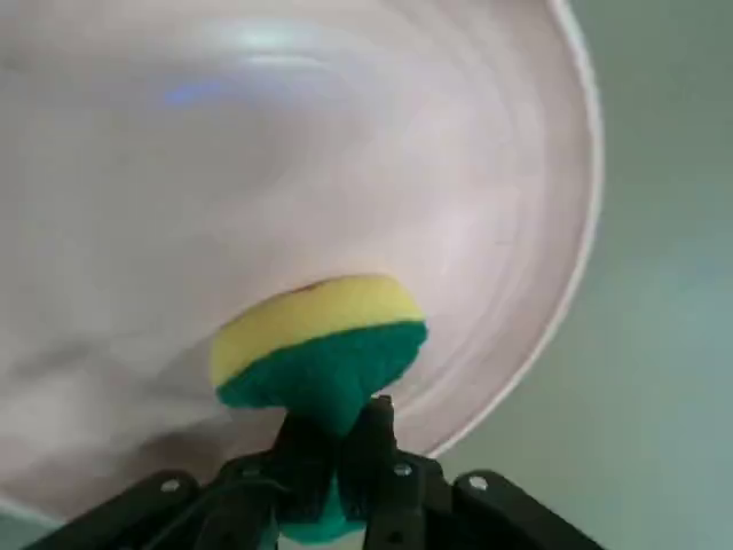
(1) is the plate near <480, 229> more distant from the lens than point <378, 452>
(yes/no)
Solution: Yes.
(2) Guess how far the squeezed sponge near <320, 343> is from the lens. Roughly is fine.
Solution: 14 cm.
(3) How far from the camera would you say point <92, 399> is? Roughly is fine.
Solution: 14 cm.
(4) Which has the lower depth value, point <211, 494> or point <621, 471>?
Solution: Point <211, 494>.
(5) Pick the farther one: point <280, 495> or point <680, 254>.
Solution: Point <680, 254>.
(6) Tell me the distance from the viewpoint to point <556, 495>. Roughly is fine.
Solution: 29 cm.
